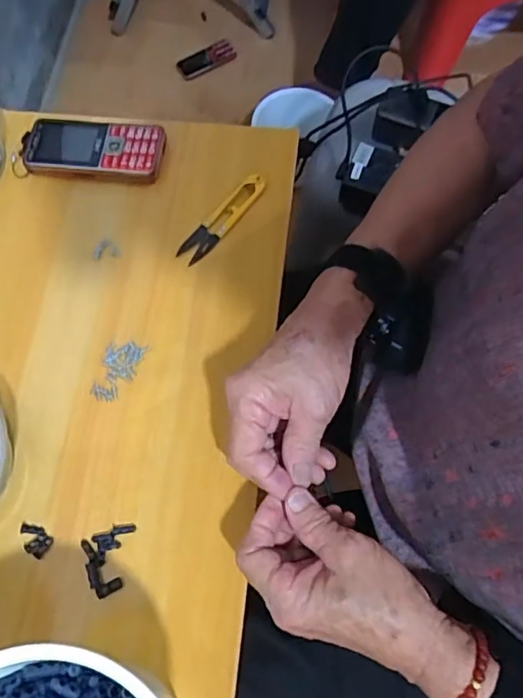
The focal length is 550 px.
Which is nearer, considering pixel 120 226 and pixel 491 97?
pixel 491 97

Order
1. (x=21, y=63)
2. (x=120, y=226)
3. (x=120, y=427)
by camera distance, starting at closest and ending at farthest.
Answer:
(x=120, y=427) < (x=120, y=226) < (x=21, y=63)

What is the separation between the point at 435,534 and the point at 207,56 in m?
1.207

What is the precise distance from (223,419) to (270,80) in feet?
3.582

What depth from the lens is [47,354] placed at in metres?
0.464

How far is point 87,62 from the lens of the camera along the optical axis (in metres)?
1.284

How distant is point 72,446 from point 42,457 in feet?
0.082

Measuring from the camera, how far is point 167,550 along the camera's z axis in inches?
16.05

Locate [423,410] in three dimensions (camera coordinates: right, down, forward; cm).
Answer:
(11.4, 4.3, 38.4)

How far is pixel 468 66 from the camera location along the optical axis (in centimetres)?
124.9

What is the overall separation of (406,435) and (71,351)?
282mm

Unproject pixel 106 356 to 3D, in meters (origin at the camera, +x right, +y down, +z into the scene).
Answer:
(-0.130, 0.006, 0.460)

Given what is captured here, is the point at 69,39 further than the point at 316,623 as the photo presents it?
Yes

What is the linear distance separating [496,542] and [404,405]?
138 mm

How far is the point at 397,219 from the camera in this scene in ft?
1.291

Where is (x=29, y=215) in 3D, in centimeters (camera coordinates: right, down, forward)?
(-21.6, -12.5, 51.4)

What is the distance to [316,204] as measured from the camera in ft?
2.620

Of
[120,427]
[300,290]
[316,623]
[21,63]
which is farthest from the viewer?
[21,63]

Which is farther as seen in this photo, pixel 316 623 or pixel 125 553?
pixel 125 553

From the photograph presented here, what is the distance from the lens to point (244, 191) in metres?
0.510

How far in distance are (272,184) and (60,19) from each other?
3.490 ft

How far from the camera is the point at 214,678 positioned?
37.5cm

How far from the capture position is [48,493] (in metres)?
0.427
